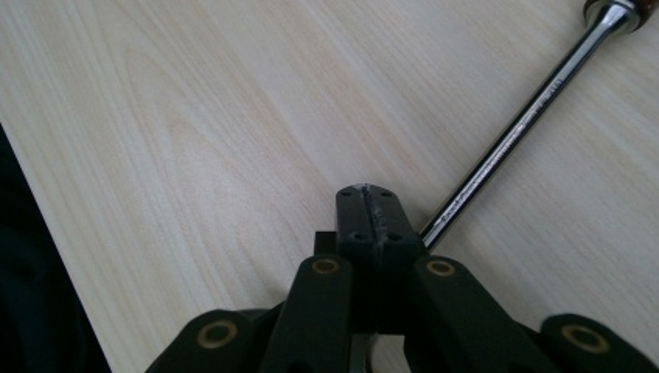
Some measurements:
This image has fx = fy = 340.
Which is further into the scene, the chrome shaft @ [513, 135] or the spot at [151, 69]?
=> The spot at [151, 69], I'd say.
